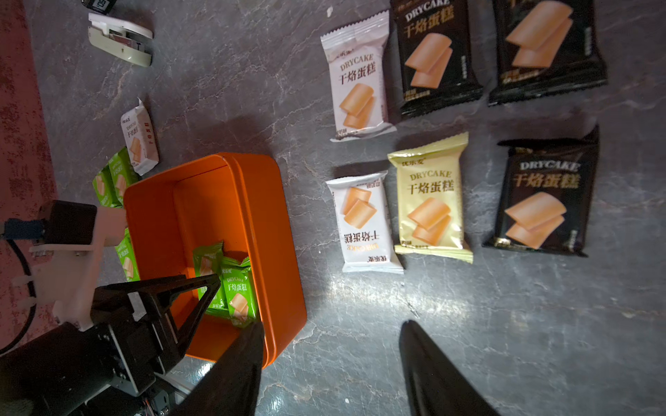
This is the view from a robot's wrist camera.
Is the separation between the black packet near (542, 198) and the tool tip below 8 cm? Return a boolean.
false
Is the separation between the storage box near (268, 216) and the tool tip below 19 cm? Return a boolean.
true
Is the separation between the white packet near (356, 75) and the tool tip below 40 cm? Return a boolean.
true
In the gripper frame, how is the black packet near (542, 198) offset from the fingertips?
13.0 cm to the right, 2.7 cm up, 6.9 cm forward
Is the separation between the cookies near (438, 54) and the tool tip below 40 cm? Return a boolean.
true
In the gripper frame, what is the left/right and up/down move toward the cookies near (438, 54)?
7.3 cm to the right, 10.2 cm up
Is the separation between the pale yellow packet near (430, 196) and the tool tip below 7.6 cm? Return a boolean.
false
